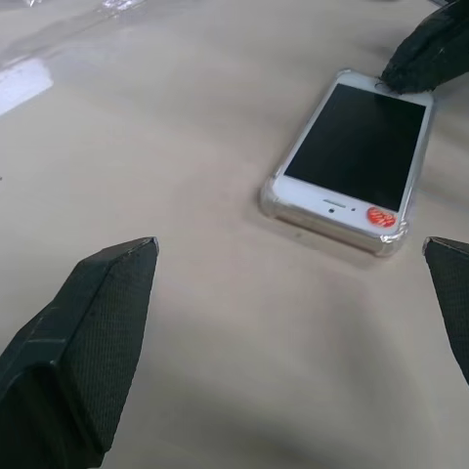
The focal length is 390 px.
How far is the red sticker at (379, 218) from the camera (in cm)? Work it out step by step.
True size ≈ 1.0 cm
Endpoints: (367, 213), (393, 224)
Size in the image = √((393 − 367)² + (224 − 213)²) = 28 px
Depth = focal length × true size ÷ size in the image = 390 × 1.0 ÷ 28 = 13.9 cm
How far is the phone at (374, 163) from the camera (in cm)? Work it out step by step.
True size ≈ 5.4 cm
Endpoints: (300, 136), (418, 179)
Size in the image = √((418 − 300)² + (179 − 136)²) = 126 px
Depth = focal length × true size ÷ size in the image = 390 × 5.4 ÷ 126 = 16.7 cm
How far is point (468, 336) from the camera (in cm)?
8.0
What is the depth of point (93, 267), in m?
0.073
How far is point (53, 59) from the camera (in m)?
0.215
